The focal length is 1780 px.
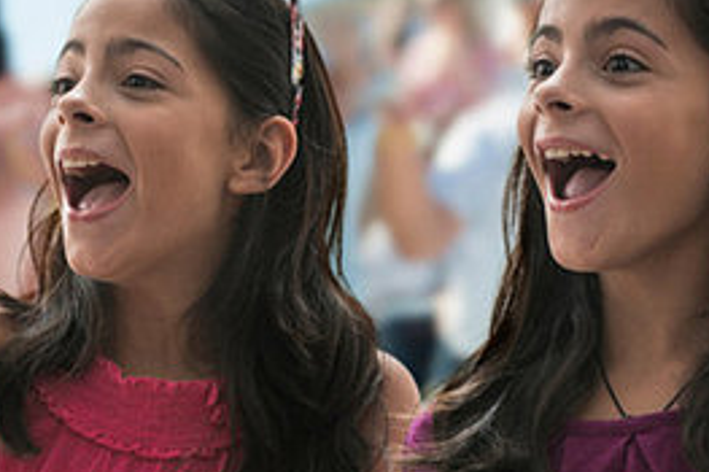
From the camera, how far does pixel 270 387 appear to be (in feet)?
4.87

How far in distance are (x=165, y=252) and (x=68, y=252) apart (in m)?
0.09

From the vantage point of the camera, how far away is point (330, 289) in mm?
1583

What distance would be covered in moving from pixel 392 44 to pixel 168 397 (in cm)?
290

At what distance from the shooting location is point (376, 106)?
4.12 meters

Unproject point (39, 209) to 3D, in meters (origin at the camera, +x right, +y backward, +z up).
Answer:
(-0.32, -1.80, 0.03)

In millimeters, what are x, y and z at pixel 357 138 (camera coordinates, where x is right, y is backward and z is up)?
(5, -4122, 224)

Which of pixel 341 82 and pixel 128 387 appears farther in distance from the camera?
pixel 341 82

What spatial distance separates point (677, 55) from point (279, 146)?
40 centimetres

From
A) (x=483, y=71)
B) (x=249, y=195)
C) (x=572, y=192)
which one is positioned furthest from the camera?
(x=483, y=71)

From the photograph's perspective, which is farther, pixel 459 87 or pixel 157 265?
pixel 459 87

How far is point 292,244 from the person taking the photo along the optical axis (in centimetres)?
159

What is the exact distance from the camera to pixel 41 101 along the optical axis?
320cm

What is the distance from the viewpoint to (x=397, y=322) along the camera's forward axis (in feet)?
12.8

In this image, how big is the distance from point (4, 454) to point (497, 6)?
2749 millimetres

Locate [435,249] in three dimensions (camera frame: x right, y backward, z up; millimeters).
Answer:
(166, -3712, -28)

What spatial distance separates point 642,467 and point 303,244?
0.42 m

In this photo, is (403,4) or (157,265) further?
(403,4)

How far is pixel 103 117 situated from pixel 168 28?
0.35 feet

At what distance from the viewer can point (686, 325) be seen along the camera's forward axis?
4.47ft

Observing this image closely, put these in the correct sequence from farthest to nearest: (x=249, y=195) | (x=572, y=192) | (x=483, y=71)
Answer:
(x=483, y=71) > (x=249, y=195) > (x=572, y=192)

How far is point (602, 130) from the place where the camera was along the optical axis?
1.30m

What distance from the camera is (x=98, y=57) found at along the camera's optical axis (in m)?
1.48
